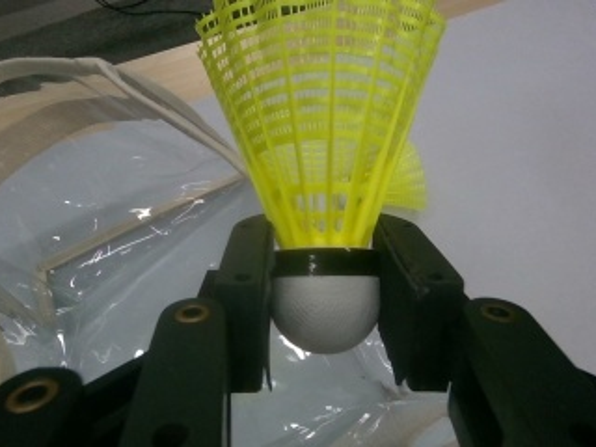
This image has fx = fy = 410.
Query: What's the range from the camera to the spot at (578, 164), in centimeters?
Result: 44.5cm
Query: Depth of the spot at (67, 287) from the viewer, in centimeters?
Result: 32.1cm
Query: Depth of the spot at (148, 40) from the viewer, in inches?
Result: 52.8in
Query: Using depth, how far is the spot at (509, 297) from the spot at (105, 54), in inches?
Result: 54.4in
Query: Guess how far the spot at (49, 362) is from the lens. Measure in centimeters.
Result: 30.0cm
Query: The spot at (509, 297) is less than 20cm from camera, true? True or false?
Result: false
